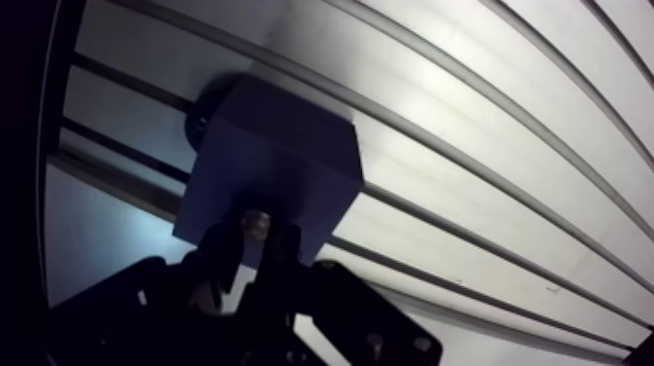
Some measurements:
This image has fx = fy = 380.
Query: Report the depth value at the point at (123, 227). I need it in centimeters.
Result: The estimated depth of the point at (123, 227) from the camera is 25.5 cm.
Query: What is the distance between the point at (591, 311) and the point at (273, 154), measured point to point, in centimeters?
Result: Measured point to point, the point at (591, 311) and the point at (273, 154) are 41.5 cm apart.
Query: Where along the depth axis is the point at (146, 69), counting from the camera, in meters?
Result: The distance from the camera to the point at (146, 69) is 0.208 m.
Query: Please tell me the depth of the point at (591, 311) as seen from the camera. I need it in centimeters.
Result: The point at (591, 311) sits 34.2 cm from the camera.
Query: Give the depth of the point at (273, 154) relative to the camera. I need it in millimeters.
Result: The point at (273, 154) sits 164 mm from the camera.
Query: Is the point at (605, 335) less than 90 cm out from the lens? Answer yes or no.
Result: Yes.
